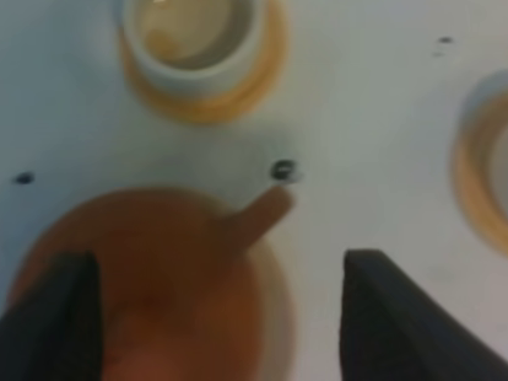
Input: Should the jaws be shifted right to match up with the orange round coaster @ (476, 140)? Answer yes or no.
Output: yes
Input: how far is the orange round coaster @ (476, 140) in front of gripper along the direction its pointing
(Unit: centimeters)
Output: 16.9 centimeters
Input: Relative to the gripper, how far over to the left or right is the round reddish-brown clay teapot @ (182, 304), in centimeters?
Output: 1.1 centimeters left
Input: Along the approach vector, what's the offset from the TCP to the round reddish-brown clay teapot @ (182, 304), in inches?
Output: 3.3 inches
